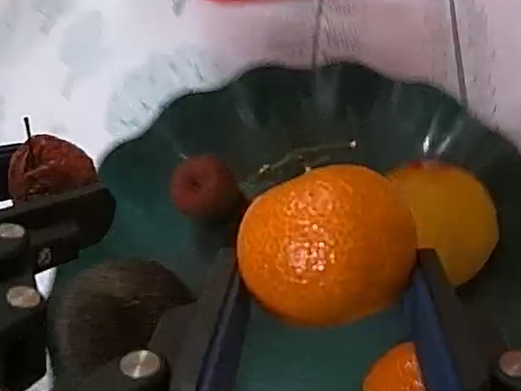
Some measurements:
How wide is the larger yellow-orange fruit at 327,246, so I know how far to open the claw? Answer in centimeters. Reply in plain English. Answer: The real-world width of the larger yellow-orange fruit at 327,246 is close to 3.8 cm.
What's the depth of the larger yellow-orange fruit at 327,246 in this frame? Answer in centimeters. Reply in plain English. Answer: From the viewpoint of this photo, the larger yellow-orange fruit at 327,246 is 10.2 cm away.
